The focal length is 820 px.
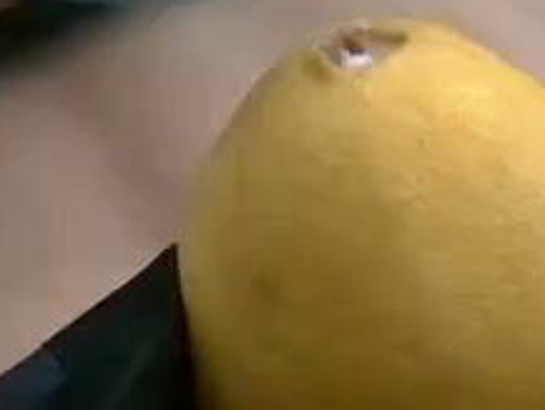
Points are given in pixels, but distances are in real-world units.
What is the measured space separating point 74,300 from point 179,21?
21.3cm

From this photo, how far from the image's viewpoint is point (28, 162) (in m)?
0.501

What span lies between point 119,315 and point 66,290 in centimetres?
36.8

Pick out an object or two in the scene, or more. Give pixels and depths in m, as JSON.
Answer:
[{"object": "lemon", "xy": [405, 303], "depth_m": 0.075}]

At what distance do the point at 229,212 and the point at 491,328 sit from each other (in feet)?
0.093

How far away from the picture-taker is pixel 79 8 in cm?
57.9

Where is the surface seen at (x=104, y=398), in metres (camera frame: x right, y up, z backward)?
(-0.013, -0.015, -0.068)

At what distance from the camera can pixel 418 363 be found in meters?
0.075

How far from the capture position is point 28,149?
19.95 inches

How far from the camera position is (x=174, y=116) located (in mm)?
502

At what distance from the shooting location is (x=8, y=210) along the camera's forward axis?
0.481m

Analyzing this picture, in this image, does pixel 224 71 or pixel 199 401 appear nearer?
pixel 199 401

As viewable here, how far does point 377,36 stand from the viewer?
0.084m

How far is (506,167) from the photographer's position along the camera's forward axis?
0.076m

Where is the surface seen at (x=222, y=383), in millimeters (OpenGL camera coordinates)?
(-5, -18, -85)

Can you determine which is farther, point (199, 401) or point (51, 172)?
point (51, 172)
